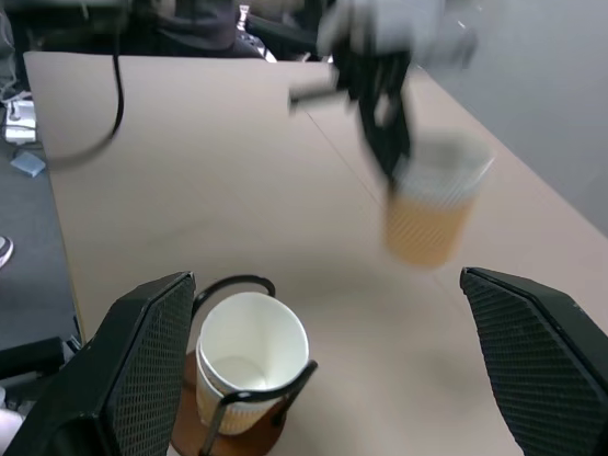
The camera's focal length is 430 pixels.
Query: Check whether the distance from the camera to the spot at pixel <456, 194> exceeds 4.8 in. (Y/N)
Result: Y.
Query: Need depth of the spot at pixel <565, 408> from the camera. [inches]
Result: 2.7 in.
Query: Relative to the spot at pixel <606, 395>, how far back does the spot at pixel <501, 325> sit (inches)?
Result: 1.0 in.
